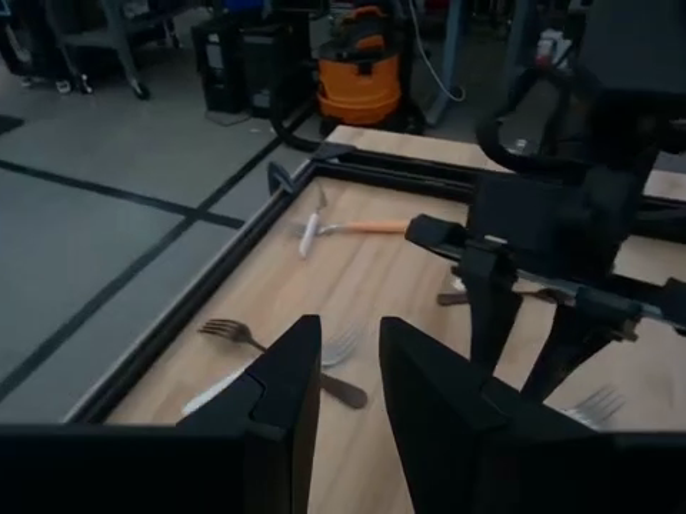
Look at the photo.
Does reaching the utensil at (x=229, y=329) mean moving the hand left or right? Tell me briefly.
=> left
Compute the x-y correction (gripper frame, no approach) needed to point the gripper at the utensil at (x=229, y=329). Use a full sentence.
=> Move the gripper 107 millimetres to the left and 189 millimetres down.
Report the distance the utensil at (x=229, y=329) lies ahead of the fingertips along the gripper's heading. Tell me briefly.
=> I'd say 357 millimetres.
